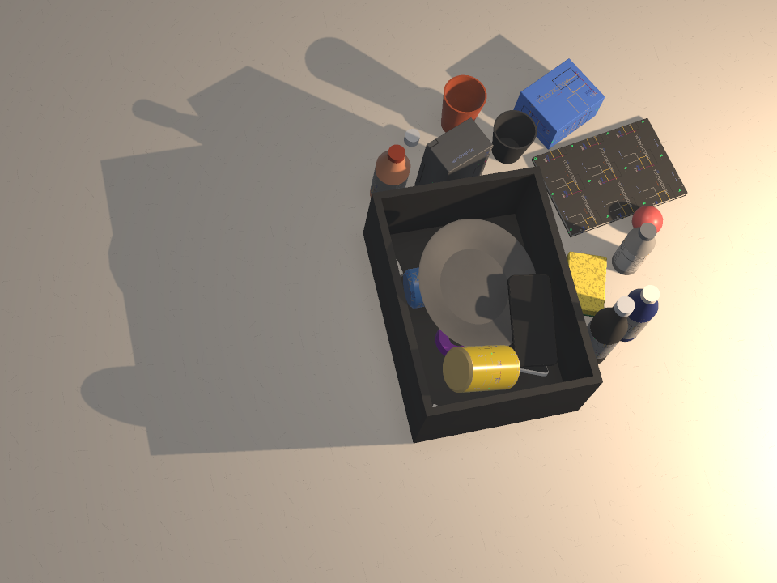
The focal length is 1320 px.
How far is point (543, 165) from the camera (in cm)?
247.1
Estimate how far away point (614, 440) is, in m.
2.303
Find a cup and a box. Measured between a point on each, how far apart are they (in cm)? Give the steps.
Cup: pixel (512, 135), depth ~ 248.4 cm
Box: pixel (560, 103), depth ~ 245.2 cm
Difference across the image ~ 10.3 cm
Depth difference = 248.4 - 245.2 = 3.2 cm
Total distance = sqrt(difference across the image**2 + depth difference**2) = sqrt(10.3**2 + 3.2**2) = 10.8 cm
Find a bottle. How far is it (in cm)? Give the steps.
Pixel: (391, 170)
Edges: (375, 168), (407, 176)
Size in the image = sqrt((407 - 375)**2 + (176 - 168)**2) = 33 px
Real size ~ 5.8 cm
Distance = focal length * real size / size in the image = 1320 * 5.8 / 33 = 232.0 cm
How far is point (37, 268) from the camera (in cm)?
230.0
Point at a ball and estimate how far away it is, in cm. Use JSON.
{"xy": [647, 217], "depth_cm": 240.7}
